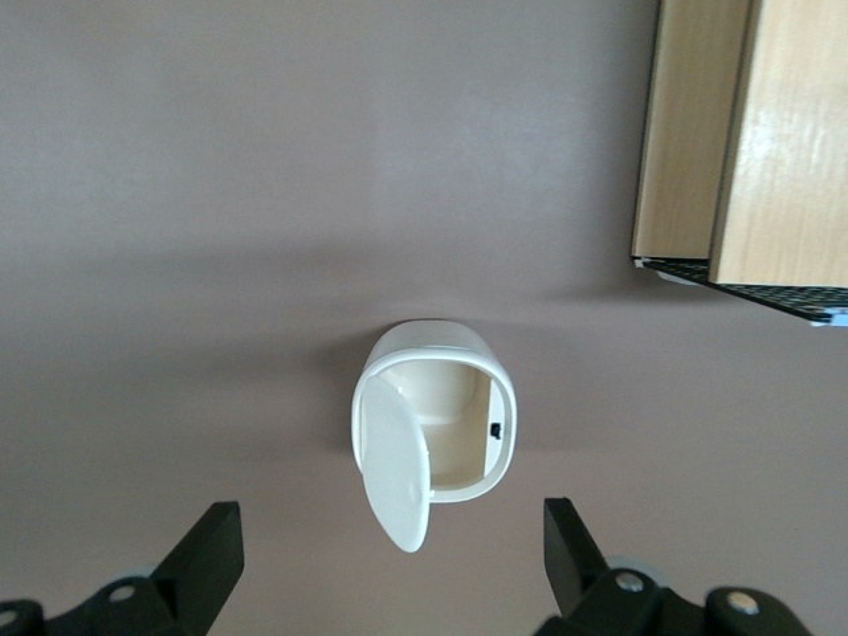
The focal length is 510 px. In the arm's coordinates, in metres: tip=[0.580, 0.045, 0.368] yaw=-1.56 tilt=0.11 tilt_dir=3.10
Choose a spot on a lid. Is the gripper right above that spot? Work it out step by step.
Lid: at (395, 471)
Where the gripper would land: (423, 285)
Error right in the image ≈ -0.021 m
Error up in the image ≈ -0.115 m
Image right, in the arm's axes = (cos(yaw), sin(yaw)) = (cos(-1.56), sin(-1.56)) = (0.011, -1.000)
Image up, in the arm's axes = (-sin(yaw), cos(yaw)) = (1.000, 0.011)
Move = error right × image right + error up × image up = -0.021 × (0.011, -1.000) + (-0.115) × (1.000, 0.011) = (-0.115, 0.020) m
Goal = tip + move = (0.580, 0.045) + (-0.115, 0.020) = (0.465, 0.065) m
Length of the move = √((-0.115)² + 0.020²) = 0.117 m
Lined up (within 0.02 m)? 0.117 ≥ 0.02, so no
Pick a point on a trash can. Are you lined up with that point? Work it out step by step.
Trash can: at (459, 398)
Where the gripper would land: (423, 285)
Error right in the image ≈ 0.034 m
Error up in the image ≈ -0.118 m
Image right, in the arm's axes = (cos(yaw), sin(yaw)) = (cos(-1.56), sin(-1.56)) = (0.011, -1.000)
Image up, in the arm's axes = (-sin(yaw), cos(yaw)) = (1.000, 0.011)
Move = error right × image right + error up × image up = 0.034 × (0.011, -1.000) + (-0.118) × (1.000, 0.011) = (-0.118, -0.035) m
Goal = tip + move = (0.580, 0.045) + (-0.118, -0.035) = (0.462, 0.010) m
Length of the move = √((-0.118)² + (-0.035)²) = 0.123 m
Lined up (within 0.02 m)? 0.123 ≥ 0.02, so no
